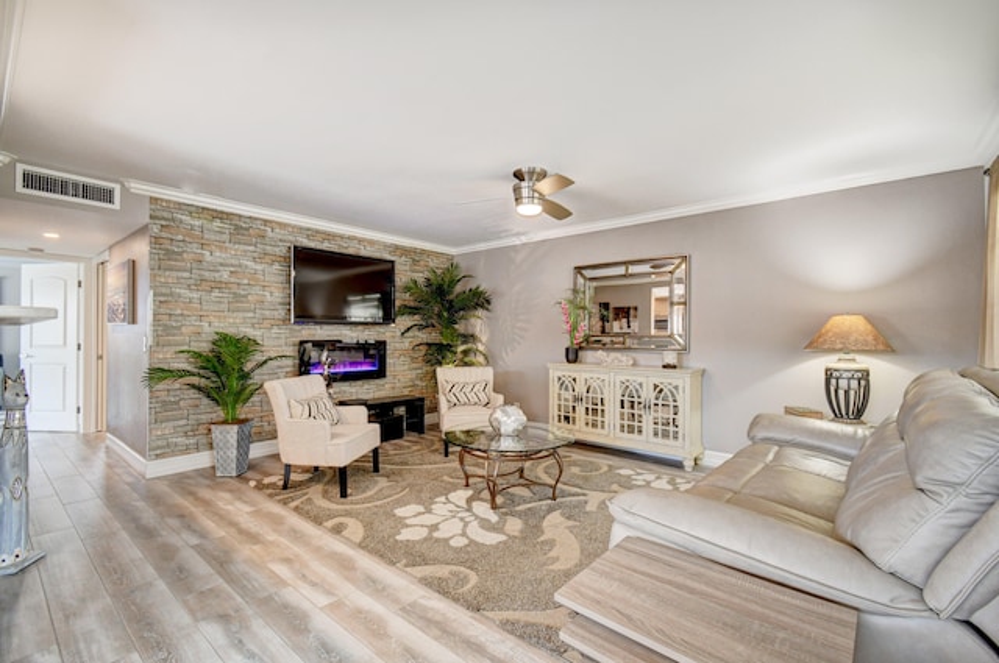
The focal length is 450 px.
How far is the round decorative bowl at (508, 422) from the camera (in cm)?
350.4
